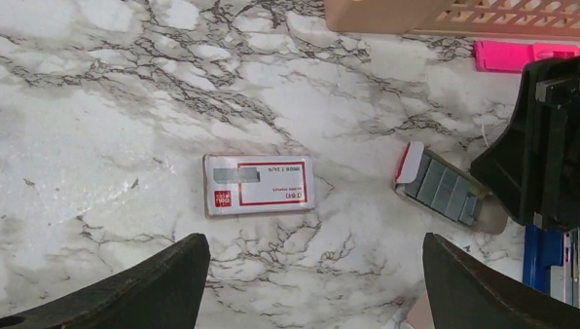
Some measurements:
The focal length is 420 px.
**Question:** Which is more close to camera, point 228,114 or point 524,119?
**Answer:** point 524,119

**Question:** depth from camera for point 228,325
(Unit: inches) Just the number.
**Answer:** 10.4

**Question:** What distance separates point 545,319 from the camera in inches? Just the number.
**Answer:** 2.7

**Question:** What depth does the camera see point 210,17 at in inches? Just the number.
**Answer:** 11.8

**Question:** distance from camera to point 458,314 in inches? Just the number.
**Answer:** 4.0

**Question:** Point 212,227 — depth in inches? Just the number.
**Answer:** 10.7

